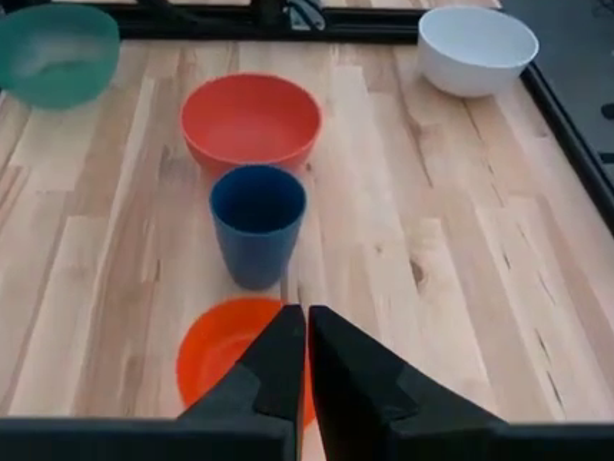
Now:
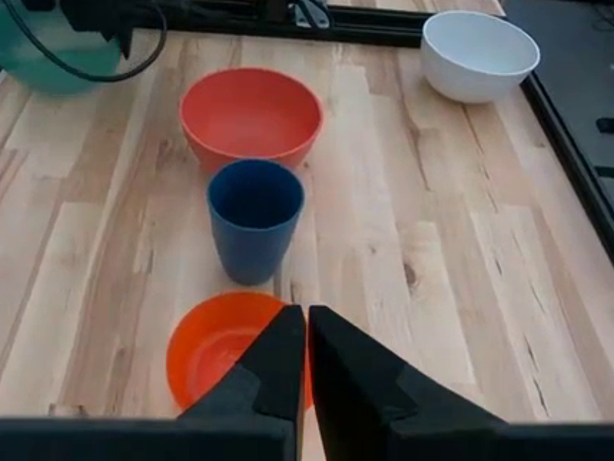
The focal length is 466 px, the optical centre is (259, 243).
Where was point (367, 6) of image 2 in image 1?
[362, 6]
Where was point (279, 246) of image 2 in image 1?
[284, 250]
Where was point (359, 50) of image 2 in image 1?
[356, 50]
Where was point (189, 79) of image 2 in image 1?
[188, 87]
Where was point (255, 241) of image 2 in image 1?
[259, 246]
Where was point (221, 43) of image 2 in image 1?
[217, 50]
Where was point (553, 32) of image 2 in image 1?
[551, 20]
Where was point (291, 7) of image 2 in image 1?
[286, 11]
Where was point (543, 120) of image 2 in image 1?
[544, 111]
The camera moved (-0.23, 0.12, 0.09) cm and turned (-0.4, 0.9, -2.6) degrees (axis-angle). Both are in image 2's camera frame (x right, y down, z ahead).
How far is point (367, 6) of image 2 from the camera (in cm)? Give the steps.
Match in image 1: (362, 6)
Lens distortion: small
Corrected for the turn = (362, 6) rotated by (0.4, -0.9, 2.6) degrees = (365, 7)
Shift in x = 365 - 367 = -2 px, too small to triangulate
Depth by eye ≈ 76.6 cm
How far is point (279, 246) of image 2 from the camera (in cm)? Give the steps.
Match in image 1: (284, 250)
Lens distortion: small
Corrected for the turn = (284, 250) rotated by (0.4, -0.9, 2.6) degrees = (276, 248)
Shift in x = 276 - 279 = -3 px, too small to triangulate
Depth by eye ≈ 38.7 cm
